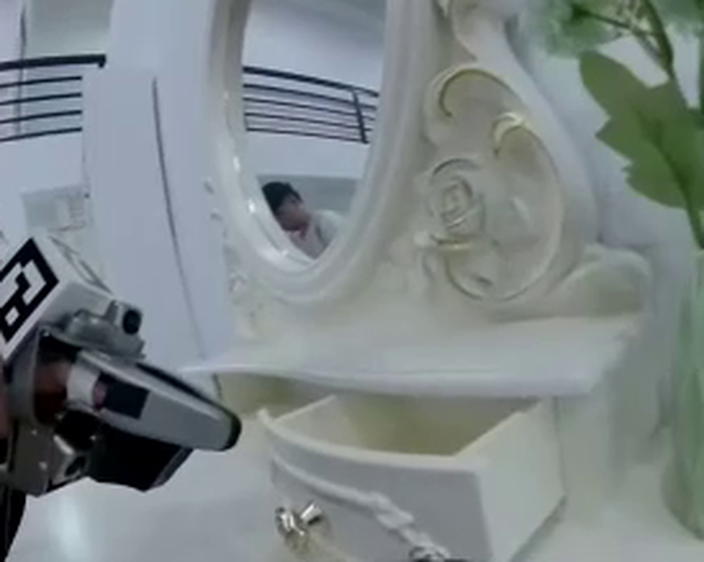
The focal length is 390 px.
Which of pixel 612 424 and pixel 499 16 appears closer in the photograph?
pixel 612 424

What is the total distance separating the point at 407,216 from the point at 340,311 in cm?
16.0

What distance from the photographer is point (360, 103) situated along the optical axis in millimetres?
5091

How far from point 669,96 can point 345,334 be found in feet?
1.31

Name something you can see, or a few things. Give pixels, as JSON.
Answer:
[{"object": "metal knob", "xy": [299, 524]}, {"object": "oval mirror", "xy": [307, 78]}, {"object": "small white drawer", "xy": [402, 463]}]

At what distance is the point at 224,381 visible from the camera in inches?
22.82

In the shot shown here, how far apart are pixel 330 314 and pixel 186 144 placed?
0.83 metres

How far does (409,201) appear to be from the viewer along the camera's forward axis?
1.157ft

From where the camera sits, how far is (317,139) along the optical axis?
470.2 cm

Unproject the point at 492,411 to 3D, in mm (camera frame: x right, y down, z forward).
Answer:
(64, 60, 163)

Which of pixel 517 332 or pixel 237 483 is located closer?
pixel 517 332

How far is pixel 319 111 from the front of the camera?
4.77 meters

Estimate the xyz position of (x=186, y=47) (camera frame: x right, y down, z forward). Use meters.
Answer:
(-0.454, -0.627, 1.007)

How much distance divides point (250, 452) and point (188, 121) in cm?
92.7

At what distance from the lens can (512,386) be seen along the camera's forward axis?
13.4cm

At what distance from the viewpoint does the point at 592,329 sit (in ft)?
0.60

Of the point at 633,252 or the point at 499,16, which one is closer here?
the point at 633,252

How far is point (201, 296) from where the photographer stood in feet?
3.93
